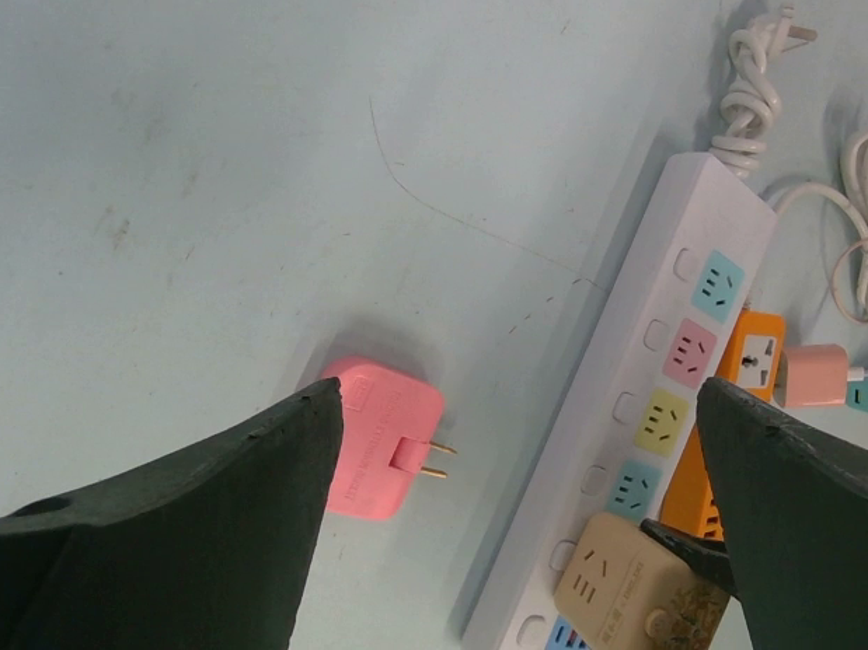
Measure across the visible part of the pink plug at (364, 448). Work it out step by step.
Physical size ≈ 6.6 cm
Edge pixels: (343, 514), (390, 369)
Apparent size = sqrt((390 - 343)^2 + (514 - 369)^2) = 152 px
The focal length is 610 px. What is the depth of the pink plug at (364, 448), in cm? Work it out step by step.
Depth = focal length * physical size / apparent size = 610 * 6.6 / 152 = 26.5 cm
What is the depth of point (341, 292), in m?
0.257
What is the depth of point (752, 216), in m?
0.349
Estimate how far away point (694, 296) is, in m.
0.334
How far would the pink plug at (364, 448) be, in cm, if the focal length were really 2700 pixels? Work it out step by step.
Depth = focal length * physical size / apparent size = 2700 * 6.6 / 152 = 117.2 cm
